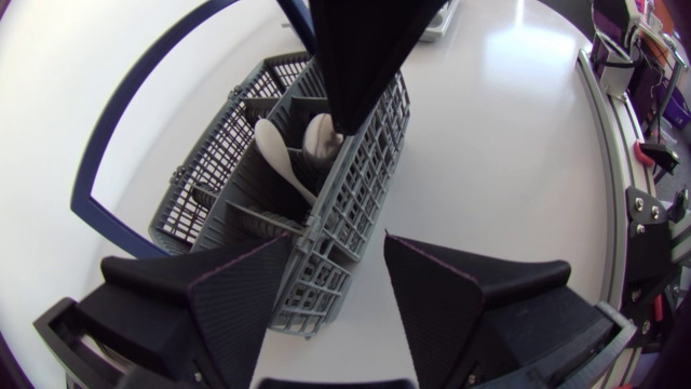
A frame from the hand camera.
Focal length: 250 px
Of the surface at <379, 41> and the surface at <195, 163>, the surface at <195, 163> is lower.
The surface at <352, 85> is 6.3 inches above the table.
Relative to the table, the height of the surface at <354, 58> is 6.8 inches.
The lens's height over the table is 8.8 inches.
